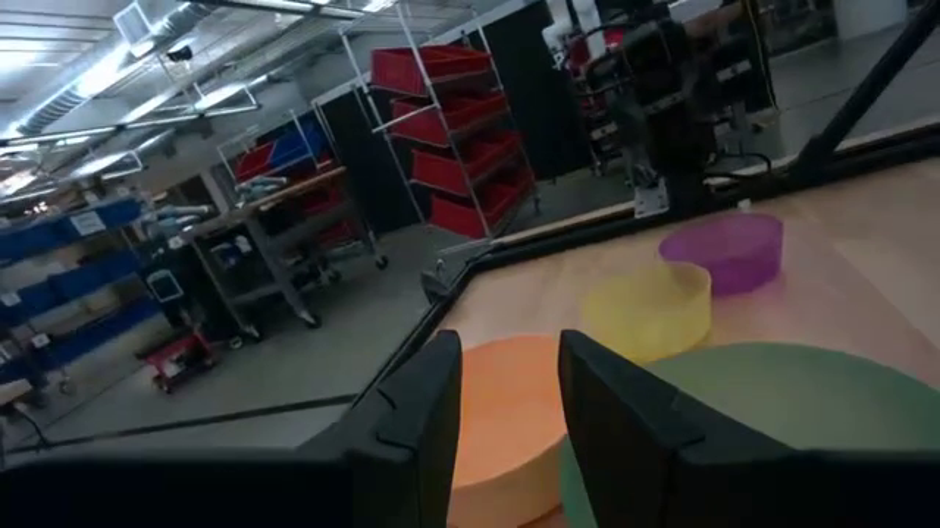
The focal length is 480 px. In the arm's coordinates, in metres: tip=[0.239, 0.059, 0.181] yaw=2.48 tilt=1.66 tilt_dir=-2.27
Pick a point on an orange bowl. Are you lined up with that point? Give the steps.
Orange bowl: pixel (500, 426)
Spot straight below the gripper: below the picture
Error right in the picture ≈ -0.053 m
Error up in the picture ≈ 0.255 m
Picture right, in the arm's axes = (cos(yaw), sin(yaw)) = (cos(2.48), sin(2.48)) = (-0.789, 0.614)
Picture up, in the arm's axes = (-sin(yaw), cos(yaw)) = (-0.614, -0.789)
Move = error right × picture right + error up × picture up = -0.053 × (-0.789, 0.614) + 0.255 × (-0.614, -0.789) = (-0.115, -0.234) m
New position = tip + move = (0.239, 0.059) + (-0.115, -0.234) = (0.124, -0.175) m
Length of the move = √((-0.115)² + (-0.234)²) = 0.261 m
Lined up (within 0.02 m)? 0.261 ≥ 0.02, so no
